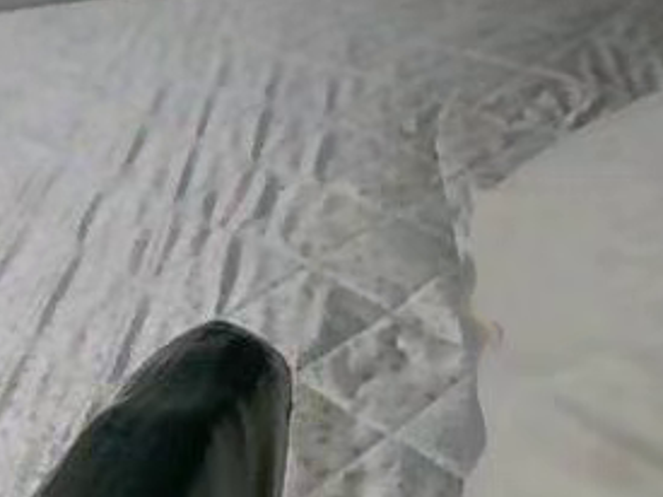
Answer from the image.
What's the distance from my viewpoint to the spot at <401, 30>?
roughly 117.6 cm
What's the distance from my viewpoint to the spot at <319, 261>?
roughly 81.7 cm
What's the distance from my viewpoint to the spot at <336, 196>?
roughly 89.9 cm
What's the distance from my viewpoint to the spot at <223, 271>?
roughly 83.4 cm
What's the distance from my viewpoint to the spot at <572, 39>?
roughly 106.6 cm
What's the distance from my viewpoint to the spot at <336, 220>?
roughly 86.5 cm
